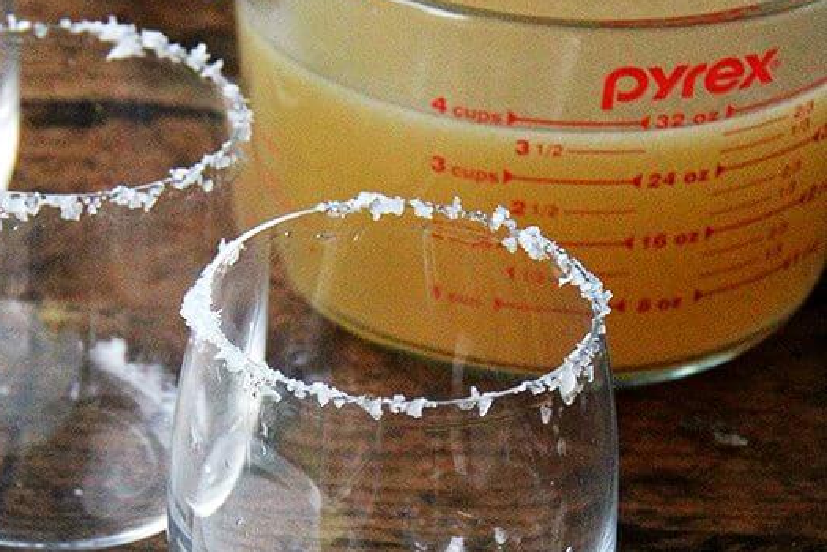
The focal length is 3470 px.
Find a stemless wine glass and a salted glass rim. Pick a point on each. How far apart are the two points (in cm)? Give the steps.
Stemless wine glass: at (396, 480), depth ~ 59.5 cm
Salted glass rim: at (399, 404), depth ~ 57.8 cm
Offset across the image ~ 1.3 cm
Depth offset = 59.5 - 57.8 = 1.7 cm
Straight-line distance = sqrt(offset across the image**2 + depth offset**2) = sqrt(1.3**2 + 1.7**2) = 2.1 cm
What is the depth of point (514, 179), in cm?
67.6
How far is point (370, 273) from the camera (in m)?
0.67
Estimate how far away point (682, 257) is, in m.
0.69
